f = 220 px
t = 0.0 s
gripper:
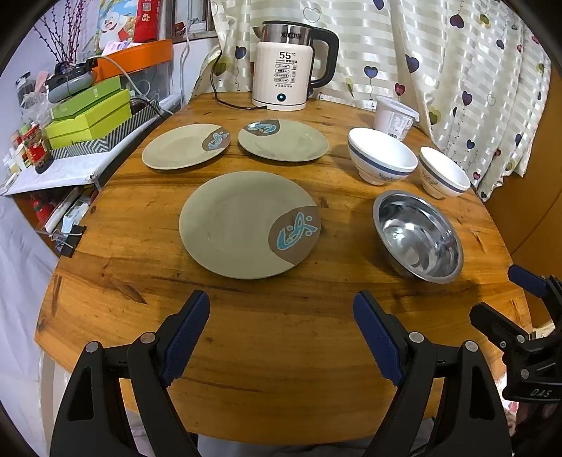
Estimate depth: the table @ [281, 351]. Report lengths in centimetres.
15.6

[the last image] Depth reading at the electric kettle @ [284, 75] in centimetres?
39.6

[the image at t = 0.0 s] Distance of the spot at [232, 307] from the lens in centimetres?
17.6

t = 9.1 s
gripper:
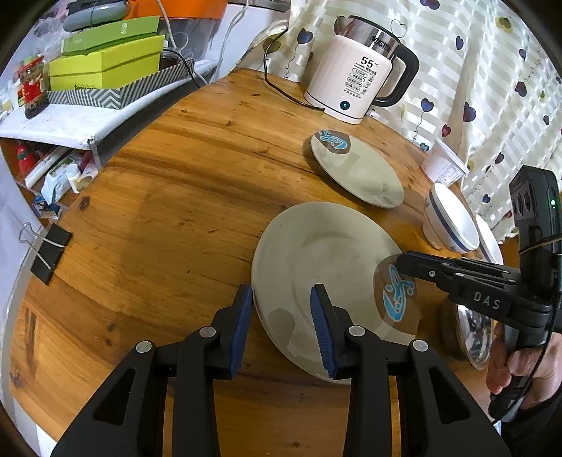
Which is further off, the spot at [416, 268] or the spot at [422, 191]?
spot at [422, 191]

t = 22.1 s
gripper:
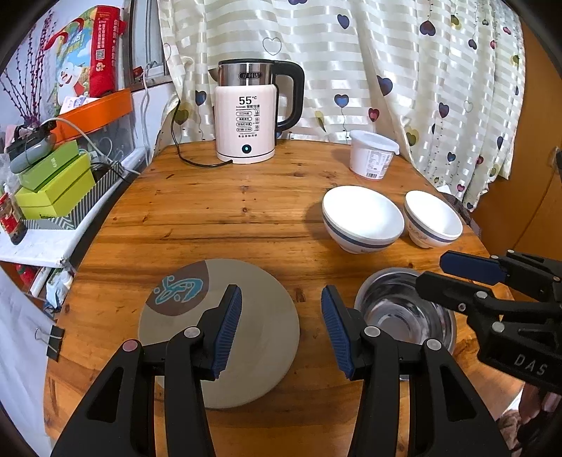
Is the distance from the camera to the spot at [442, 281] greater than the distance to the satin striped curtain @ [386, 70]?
no

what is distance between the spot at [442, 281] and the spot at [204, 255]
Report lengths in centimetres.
26.0

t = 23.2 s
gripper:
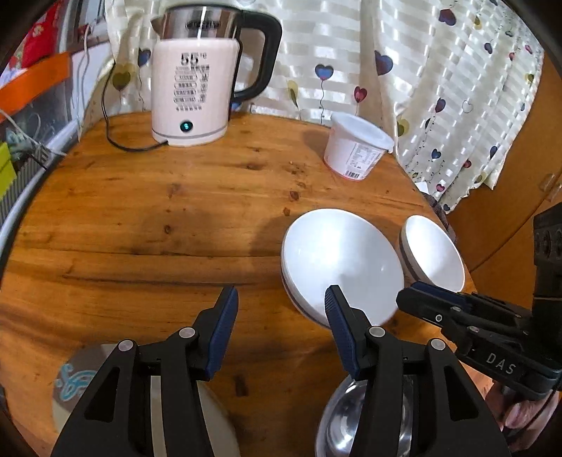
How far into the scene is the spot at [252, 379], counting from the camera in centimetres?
14.6

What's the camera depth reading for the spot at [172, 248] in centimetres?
19.9

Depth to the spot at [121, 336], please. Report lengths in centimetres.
13.3

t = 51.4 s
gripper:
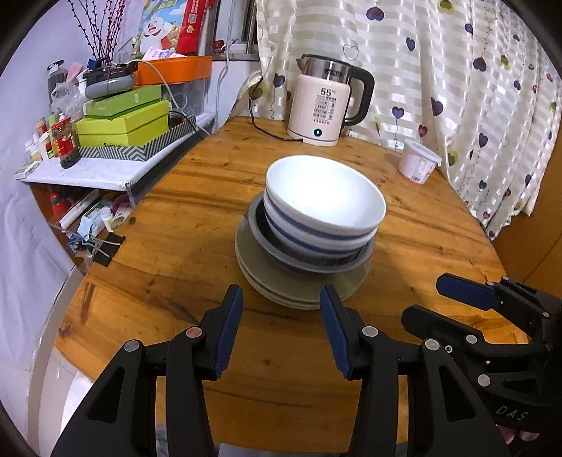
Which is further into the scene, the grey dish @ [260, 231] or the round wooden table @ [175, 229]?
round wooden table

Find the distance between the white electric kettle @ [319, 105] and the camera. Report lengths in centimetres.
44.6

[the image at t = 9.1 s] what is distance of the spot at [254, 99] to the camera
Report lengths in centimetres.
32.6

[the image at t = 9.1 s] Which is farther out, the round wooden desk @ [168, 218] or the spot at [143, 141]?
spot at [143, 141]

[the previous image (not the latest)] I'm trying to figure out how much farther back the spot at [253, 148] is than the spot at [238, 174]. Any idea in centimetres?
5.2

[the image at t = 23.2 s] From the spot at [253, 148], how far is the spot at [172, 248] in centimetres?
22.3

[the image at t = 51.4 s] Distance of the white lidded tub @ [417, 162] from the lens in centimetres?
43.8

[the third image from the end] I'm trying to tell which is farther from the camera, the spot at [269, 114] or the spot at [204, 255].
spot at [269, 114]

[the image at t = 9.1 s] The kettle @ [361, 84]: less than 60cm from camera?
yes

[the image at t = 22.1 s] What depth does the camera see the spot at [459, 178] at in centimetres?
71.5

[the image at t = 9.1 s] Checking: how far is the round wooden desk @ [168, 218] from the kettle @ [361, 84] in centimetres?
41.6

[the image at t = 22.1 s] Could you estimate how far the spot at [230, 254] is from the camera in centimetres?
27.5

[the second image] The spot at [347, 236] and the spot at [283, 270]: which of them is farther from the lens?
spot at [347, 236]

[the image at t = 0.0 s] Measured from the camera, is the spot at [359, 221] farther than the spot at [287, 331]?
yes

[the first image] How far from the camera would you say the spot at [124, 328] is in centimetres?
14.7

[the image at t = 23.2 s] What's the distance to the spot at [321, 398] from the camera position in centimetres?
14.5

